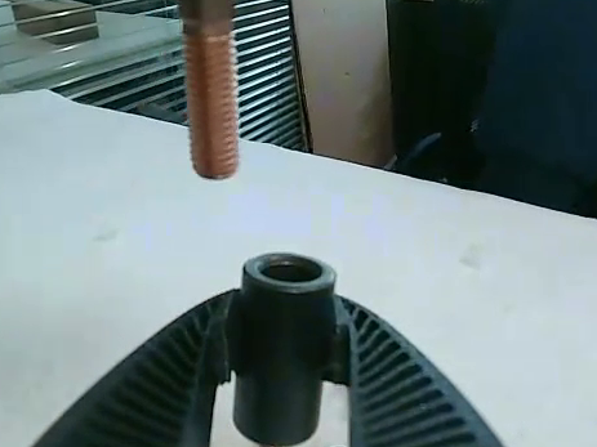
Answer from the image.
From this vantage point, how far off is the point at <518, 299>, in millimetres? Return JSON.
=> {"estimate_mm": 357}
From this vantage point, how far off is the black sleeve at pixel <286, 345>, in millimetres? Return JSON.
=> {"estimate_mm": 119}
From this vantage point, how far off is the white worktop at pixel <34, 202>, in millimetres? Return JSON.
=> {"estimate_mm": 465}
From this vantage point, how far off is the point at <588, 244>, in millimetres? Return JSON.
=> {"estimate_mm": 412}
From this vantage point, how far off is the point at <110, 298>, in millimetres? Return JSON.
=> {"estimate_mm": 353}
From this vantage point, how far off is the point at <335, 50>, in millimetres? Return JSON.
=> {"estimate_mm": 1525}
